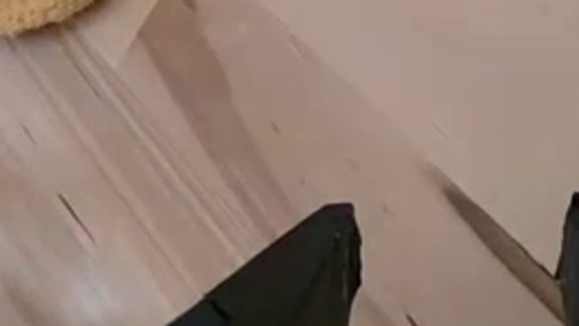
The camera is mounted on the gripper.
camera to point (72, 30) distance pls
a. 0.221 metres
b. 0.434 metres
a. 0.221 metres

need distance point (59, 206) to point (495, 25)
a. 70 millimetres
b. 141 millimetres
b. 141 millimetres

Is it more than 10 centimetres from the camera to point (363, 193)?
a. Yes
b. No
a. Yes

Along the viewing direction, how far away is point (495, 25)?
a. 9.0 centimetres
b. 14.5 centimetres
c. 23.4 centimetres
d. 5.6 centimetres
b. 14.5 centimetres

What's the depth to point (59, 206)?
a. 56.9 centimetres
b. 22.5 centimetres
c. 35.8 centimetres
b. 22.5 centimetres

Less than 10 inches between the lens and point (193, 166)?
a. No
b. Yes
b. Yes

